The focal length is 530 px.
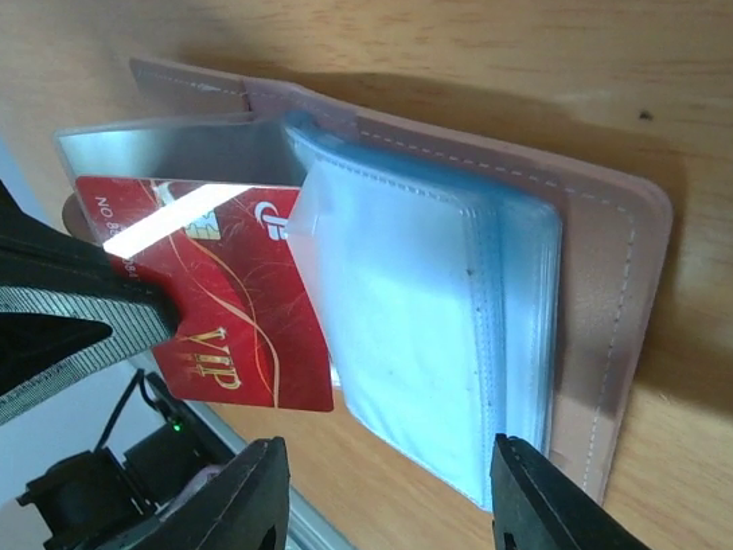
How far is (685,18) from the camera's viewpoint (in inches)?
2.32

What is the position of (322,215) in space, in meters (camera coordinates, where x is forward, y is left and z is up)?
(0.112, 0.009, 0.012)

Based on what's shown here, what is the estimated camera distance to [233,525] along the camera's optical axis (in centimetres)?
6.8

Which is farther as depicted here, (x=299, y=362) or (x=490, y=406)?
(x=299, y=362)

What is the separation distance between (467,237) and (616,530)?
0.151ft

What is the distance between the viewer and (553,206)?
83 mm

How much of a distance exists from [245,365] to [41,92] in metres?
0.262

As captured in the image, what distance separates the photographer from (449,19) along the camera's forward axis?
0.272ft

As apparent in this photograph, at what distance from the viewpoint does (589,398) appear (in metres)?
0.102

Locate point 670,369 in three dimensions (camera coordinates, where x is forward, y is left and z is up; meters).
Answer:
(0.085, -0.050, -0.016)

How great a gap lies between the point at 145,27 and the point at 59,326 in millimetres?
95

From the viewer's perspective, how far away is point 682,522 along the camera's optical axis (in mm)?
101

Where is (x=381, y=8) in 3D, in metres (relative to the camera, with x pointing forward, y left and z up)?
(0.092, -0.003, 0.046)

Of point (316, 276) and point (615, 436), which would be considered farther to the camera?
point (316, 276)

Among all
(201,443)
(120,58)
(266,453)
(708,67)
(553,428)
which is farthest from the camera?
(201,443)

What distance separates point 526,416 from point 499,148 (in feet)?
0.174

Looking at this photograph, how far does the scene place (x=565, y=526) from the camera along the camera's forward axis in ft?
0.204

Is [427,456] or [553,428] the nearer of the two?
[553,428]

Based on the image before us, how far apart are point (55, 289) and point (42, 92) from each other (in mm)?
238

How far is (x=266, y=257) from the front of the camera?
5.03 inches

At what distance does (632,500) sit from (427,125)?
89 millimetres

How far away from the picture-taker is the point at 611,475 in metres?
0.110

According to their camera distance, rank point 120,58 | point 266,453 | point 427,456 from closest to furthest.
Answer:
point 266,453 → point 427,456 → point 120,58
